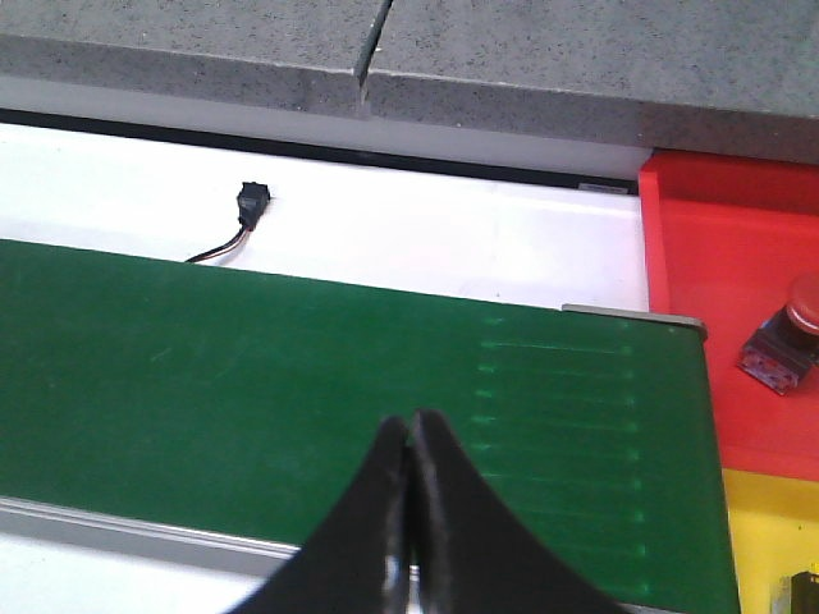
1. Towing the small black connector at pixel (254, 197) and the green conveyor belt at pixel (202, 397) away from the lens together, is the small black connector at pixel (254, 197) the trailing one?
no
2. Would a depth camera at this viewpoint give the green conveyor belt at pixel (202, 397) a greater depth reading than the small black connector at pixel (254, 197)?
no
